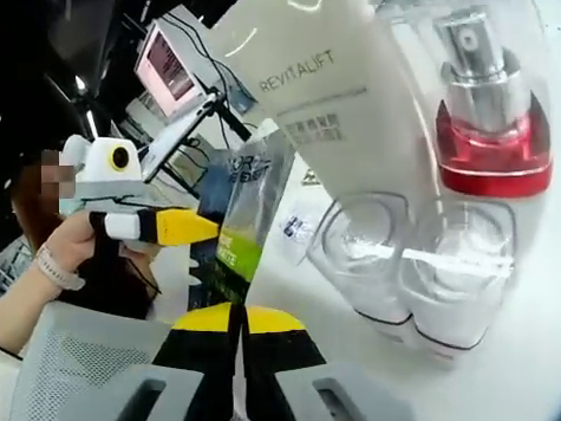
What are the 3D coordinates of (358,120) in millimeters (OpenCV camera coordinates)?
(22, -24, 64)

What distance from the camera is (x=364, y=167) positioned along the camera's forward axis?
77 millimetres

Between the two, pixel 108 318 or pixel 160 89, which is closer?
pixel 108 318

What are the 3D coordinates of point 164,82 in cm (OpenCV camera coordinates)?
(-31.5, -36.2, 58.0)

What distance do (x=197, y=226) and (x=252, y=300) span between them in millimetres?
111

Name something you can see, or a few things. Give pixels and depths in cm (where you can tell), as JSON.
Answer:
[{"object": "white Revitalift tube", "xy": [325, 89], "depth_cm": 6.3}, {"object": "clear cap", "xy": [487, 116]}, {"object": "sachet", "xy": [246, 219], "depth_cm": 14.7}]

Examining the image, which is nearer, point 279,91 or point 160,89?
point 279,91

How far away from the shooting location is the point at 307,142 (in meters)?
0.086

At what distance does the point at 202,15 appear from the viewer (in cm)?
365.8

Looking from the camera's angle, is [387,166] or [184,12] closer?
[387,166]

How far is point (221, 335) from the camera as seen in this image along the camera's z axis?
0.080 meters

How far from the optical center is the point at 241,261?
0.139 m

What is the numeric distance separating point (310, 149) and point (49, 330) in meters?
0.295

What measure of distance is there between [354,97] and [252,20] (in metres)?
0.036

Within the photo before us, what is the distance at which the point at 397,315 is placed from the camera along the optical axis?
7.3 centimetres

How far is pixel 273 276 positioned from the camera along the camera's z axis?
24.9 centimetres

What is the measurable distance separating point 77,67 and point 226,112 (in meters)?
0.589

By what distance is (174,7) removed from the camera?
320.9 cm
